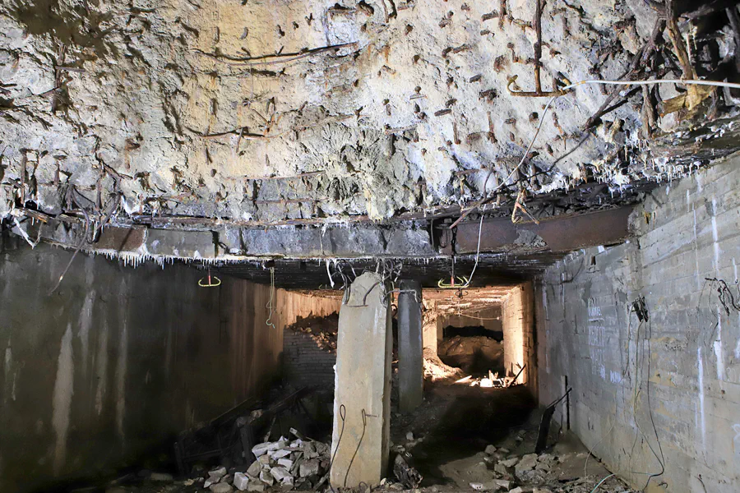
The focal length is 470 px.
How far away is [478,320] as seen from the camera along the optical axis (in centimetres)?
2019

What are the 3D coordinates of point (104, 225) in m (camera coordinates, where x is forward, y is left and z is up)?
(5.29, 2.98, 0.24)

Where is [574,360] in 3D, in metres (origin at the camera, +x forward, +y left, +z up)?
(6.81, -2.96, -1.65)

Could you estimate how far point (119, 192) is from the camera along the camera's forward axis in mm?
4445

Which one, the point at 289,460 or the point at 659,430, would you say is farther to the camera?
the point at 289,460

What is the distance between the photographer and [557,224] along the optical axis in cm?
484

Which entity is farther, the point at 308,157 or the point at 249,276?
the point at 249,276

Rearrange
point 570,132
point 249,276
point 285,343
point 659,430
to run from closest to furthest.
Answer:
point 570,132 < point 659,430 < point 249,276 < point 285,343

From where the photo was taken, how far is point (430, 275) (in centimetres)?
907

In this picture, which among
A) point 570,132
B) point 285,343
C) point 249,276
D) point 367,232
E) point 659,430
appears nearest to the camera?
point 570,132

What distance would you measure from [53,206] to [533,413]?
8.38 metres

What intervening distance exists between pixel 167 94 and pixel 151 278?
4023mm

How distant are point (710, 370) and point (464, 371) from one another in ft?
43.9

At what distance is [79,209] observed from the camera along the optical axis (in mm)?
4570

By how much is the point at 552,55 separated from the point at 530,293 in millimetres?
7618

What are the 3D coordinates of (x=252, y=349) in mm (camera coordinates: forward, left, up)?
(10328, 2588, -2264)

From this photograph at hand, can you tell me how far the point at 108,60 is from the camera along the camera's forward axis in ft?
11.3

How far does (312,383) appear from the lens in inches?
459

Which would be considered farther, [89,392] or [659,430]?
[89,392]

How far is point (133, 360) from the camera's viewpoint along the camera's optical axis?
6570 millimetres

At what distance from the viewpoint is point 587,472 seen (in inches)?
219

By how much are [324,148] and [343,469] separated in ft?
12.8

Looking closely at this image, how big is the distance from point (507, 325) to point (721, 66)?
1187 cm
